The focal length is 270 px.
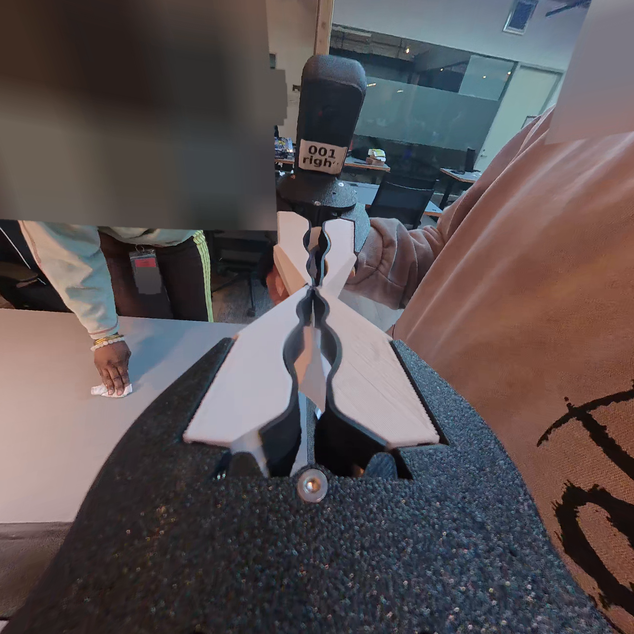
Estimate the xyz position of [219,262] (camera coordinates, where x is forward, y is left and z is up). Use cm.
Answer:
(191.4, 70.5, 39.1)

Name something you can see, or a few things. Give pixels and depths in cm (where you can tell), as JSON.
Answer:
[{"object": "white wipe", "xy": [102, 391], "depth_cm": 68.3}, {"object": "thin white sheet", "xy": [310, 370]}, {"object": "grey table", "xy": [51, 429], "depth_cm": 60.7}]

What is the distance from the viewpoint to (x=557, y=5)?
438.1cm

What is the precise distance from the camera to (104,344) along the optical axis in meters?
0.64

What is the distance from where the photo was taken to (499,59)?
4.83 meters

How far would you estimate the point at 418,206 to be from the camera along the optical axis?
2.15m

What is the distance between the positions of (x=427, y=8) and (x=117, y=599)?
690.3 cm

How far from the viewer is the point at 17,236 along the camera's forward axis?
47.34 inches

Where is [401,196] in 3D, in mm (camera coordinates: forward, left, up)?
(2057, -652, 928)

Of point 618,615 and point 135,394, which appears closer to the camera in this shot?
point 618,615

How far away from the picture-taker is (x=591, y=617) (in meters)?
0.04

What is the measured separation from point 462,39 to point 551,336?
6.97 m

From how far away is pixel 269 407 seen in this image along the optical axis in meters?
0.07

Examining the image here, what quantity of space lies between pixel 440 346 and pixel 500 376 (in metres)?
0.07

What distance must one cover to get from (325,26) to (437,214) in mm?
3662

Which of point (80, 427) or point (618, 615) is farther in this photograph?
point (80, 427)

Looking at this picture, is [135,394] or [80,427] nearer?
[80,427]

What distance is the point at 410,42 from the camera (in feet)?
15.20
